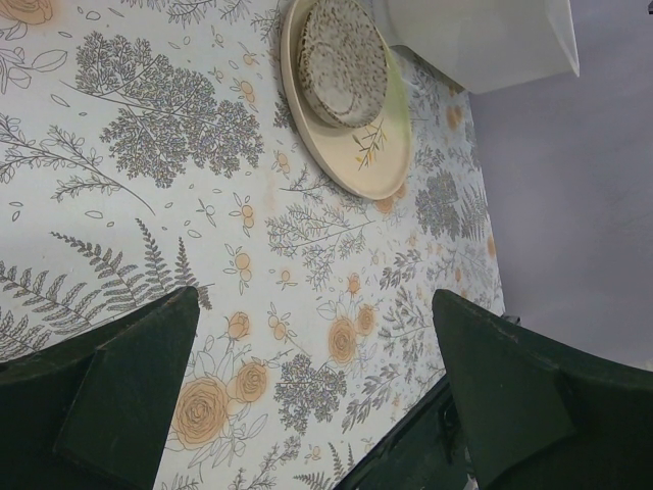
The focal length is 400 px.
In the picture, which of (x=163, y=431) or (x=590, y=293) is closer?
(x=163, y=431)

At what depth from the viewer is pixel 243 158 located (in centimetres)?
29.0

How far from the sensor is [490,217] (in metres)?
0.763

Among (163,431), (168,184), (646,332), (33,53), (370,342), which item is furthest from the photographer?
(646,332)

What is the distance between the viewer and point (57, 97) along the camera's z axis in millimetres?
200

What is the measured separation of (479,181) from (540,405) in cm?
69.1

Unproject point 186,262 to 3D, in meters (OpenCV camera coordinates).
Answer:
(-0.081, 0.009, 0.245)

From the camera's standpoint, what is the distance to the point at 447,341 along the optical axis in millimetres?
133

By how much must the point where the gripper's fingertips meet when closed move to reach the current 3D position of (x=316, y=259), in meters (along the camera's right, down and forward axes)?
(0.000, -0.009, 0.190)

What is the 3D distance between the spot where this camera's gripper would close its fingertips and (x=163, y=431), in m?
0.066

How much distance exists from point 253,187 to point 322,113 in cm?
9.2

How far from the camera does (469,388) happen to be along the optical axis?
0.373 feet

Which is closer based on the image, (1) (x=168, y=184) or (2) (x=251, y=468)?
(1) (x=168, y=184)

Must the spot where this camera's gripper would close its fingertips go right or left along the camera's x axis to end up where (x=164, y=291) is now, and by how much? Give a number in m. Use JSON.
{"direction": "left", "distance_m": 0.088}

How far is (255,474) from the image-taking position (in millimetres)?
266

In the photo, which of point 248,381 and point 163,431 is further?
point 248,381

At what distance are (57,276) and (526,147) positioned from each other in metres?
0.741

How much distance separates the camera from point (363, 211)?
15.95 inches

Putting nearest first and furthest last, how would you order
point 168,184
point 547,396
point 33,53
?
point 547,396
point 33,53
point 168,184

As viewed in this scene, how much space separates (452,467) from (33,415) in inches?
20.90

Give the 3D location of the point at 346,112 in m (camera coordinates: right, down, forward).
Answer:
(0.026, -0.126, 0.371)

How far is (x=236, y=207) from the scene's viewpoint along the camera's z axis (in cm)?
28.0

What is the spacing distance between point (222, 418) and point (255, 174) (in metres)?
0.169

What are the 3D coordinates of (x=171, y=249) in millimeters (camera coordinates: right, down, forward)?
(-88, 0, 239)

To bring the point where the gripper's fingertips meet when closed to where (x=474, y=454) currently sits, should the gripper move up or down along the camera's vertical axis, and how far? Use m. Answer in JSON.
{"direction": "down", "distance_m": 0.039}

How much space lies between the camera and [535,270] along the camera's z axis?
73.9 cm

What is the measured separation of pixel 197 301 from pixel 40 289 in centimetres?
9.1
